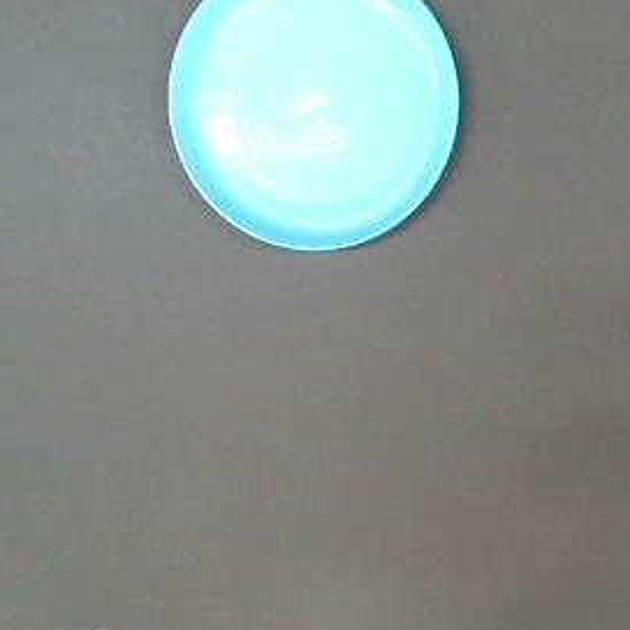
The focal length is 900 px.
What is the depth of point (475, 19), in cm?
57.0
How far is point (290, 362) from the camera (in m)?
0.612
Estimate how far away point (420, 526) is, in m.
0.628
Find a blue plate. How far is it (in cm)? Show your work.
Location: (313, 98)
Opposite edges: (170, 99), (457, 99)
Size in the image = 457 - 170 = 287 px
Actual size ≈ 18.3 cm
Distance = focal length * actual size / size in the image = 900 * 18.3 / 287 = 57.4 cm
